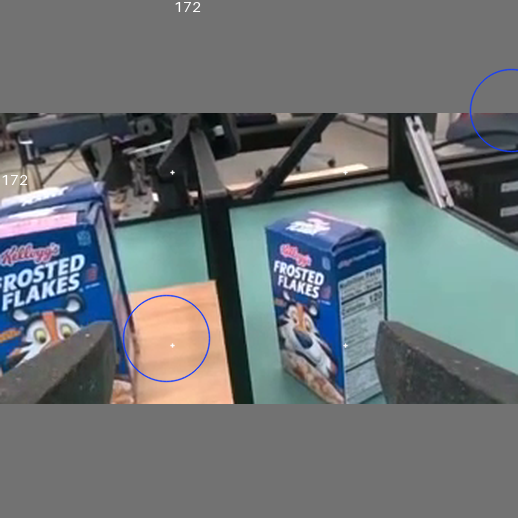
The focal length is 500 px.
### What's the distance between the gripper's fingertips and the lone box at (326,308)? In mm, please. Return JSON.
{"value_mm": 222}

